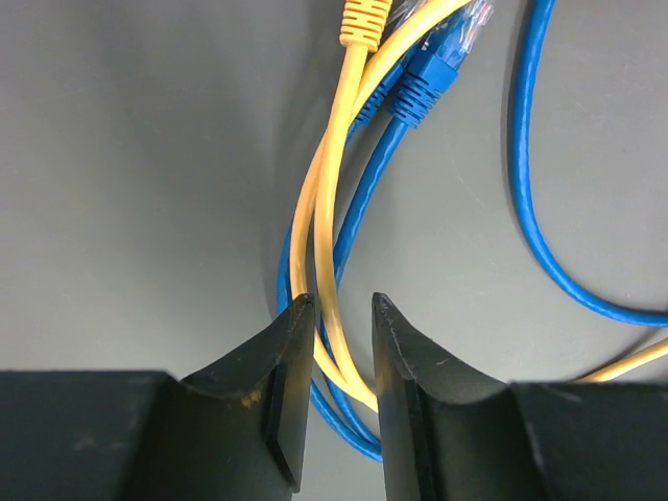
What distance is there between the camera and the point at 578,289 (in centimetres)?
18.1

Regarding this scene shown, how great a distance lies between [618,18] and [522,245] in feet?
0.278

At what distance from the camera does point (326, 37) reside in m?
0.129

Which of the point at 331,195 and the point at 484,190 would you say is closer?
the point at 331,195

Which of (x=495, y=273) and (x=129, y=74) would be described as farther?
(x=495, y=273)

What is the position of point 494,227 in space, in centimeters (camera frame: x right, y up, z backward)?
(6.3, 1.0, -16.6)

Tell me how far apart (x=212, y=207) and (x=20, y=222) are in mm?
73

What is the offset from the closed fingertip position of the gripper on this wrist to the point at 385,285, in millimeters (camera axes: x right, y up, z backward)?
(19, 4, -28)

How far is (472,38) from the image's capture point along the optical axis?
126 millimetres

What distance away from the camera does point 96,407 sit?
3.2 cm

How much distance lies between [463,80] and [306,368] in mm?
108

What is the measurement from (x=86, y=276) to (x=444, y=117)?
154 mm

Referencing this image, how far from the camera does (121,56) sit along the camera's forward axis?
12.8 centimetres

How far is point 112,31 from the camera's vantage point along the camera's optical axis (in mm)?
125

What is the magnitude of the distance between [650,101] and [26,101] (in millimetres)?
215

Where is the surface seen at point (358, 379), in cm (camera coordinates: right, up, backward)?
(0.8, -5.5, -17.4)

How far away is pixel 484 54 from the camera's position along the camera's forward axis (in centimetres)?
13.4

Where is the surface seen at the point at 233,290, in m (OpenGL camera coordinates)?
(-0.045, -0.017, -0.174)

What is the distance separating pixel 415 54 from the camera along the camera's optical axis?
128mm

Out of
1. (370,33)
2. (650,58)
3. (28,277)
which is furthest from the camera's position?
(28,277)

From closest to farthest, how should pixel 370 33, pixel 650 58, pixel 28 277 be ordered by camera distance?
1. pixel 370 33
2. pixel 650 58
3. pixel 28 277

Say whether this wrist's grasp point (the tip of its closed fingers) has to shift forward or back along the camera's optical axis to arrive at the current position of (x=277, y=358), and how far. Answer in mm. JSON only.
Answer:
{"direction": "back", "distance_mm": 62}

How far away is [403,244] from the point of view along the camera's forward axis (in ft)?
0.550

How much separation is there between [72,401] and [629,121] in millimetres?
182

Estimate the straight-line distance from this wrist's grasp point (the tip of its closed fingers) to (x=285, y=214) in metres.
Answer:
0.041

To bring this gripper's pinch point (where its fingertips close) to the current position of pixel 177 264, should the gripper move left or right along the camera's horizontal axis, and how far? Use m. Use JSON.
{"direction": "left", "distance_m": 0.067}
